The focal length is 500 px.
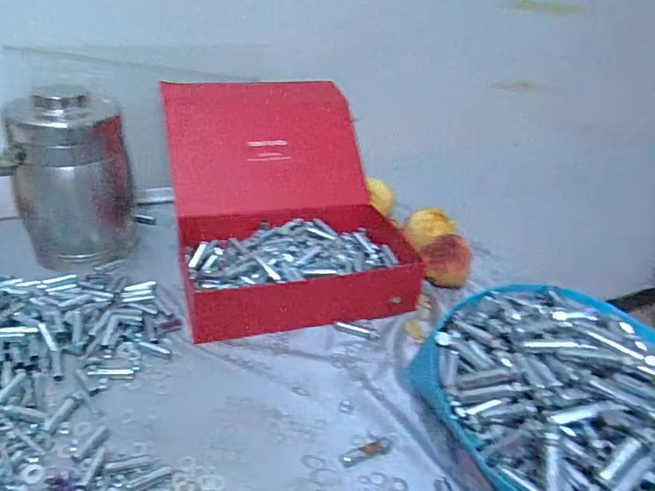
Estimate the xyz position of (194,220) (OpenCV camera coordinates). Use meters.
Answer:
(-0.195, -0.036, 0.704)

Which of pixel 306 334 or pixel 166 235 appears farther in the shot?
pixel 166 235

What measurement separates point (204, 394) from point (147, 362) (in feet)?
0.26

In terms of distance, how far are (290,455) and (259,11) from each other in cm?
76.8

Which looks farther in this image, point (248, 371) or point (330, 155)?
point (330, 155)

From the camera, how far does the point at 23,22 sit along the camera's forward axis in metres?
0.72

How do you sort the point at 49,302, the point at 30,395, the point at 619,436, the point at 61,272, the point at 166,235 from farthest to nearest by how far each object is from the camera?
1. the point at 166,235
2. the point at 61,272
3. the point at 49,302
4. the point at 30,395
5. the point at 619,436

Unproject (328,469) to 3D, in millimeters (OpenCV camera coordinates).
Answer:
(-1, 209, 465)

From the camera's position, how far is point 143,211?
814 mm

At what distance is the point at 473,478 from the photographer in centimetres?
46.8

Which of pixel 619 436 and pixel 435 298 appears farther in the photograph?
pixel 435 298

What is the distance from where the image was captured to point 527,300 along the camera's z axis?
23.21 inches

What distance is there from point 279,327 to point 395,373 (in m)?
0.15

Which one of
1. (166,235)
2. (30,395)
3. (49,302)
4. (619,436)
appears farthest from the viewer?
(166,235)

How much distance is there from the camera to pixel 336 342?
1.996ft

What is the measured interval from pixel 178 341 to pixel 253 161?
30.0cm

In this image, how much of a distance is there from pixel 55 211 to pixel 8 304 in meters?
0.14

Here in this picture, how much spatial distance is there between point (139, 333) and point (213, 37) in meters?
0.59

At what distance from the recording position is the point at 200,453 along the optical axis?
1.511ft

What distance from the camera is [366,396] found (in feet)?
1.78

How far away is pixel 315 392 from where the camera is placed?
53.5 cm

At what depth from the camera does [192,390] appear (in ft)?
1.71

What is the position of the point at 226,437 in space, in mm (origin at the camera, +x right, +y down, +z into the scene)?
(-100, 190, 480)
